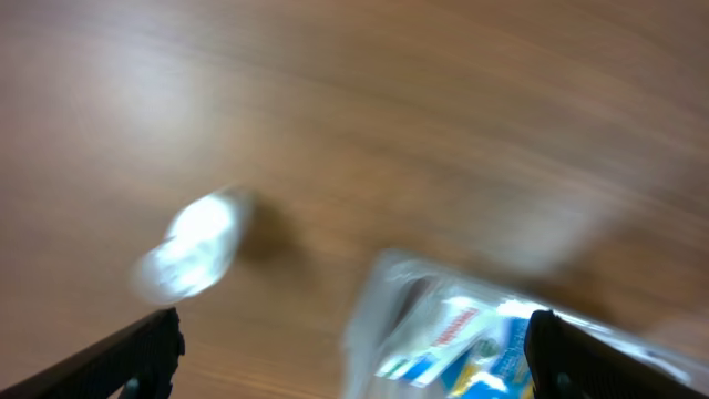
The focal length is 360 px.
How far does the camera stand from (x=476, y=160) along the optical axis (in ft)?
1.11

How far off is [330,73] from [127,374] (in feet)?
0.92

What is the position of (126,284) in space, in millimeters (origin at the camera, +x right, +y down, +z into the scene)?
(-199, 73, 311)

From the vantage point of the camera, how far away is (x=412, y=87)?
32.2cm

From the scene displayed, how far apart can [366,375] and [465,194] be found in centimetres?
20.1

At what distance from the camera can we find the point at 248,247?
321mm

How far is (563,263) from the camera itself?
0.36 meters

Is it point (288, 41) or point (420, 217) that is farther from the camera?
point (420, 217)

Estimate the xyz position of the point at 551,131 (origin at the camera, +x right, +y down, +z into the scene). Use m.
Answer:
(0.188, -0.067, 0.344)

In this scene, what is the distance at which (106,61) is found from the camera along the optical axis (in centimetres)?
28.8

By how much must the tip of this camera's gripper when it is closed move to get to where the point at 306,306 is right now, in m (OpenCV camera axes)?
(-0.045, 0.065, 0.239)

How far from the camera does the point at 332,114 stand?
0.32 m

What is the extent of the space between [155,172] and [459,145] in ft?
0.88

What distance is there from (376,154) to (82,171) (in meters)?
0.25

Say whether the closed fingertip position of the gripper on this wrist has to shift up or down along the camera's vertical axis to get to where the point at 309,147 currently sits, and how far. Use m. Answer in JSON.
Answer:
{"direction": "up", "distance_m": 0.080}

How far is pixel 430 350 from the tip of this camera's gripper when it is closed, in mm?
228

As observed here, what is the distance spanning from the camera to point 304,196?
32.2 centimetres

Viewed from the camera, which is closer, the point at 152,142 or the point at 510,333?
the point at 152,142

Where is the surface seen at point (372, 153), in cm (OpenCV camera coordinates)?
(1.5, -4.2, 32.5)

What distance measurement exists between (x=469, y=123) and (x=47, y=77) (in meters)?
0.35

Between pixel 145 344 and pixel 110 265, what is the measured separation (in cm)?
28.1

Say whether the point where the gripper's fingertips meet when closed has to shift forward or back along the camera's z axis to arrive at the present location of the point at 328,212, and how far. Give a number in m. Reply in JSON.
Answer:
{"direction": "forward", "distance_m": 0.231}

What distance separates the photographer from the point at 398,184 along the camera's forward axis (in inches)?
13.04

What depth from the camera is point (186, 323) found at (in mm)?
322
